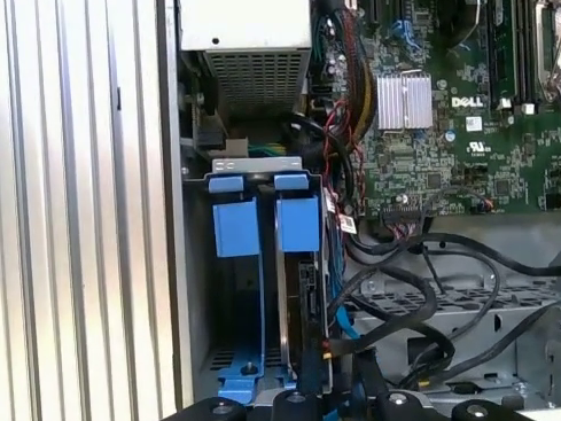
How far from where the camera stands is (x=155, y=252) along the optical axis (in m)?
0.372

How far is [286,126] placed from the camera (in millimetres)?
348

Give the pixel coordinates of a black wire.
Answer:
(429, 298)

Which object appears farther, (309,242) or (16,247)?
(16,247)

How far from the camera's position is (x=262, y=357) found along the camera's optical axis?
259 mm

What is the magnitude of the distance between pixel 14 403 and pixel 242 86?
30.4 cm

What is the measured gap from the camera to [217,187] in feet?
0.730

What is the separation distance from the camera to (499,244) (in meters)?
0.383

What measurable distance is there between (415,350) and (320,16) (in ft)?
0.774

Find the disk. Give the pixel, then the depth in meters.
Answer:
[301, 226], 0.225 meters

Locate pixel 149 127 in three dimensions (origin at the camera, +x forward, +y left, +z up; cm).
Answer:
(37.8, 10.6, 6.7)

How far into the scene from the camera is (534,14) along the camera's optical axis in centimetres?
37.2

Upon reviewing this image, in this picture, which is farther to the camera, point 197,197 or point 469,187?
point 469,187

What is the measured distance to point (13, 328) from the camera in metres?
0.360

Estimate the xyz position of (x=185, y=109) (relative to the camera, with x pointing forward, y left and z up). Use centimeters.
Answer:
(24.1, 4.9, 5.2)

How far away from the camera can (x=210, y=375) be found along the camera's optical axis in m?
0.243

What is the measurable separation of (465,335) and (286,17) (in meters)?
0.219

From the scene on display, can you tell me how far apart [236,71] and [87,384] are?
27.4cm

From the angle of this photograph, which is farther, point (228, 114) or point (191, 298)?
point (228, 114)
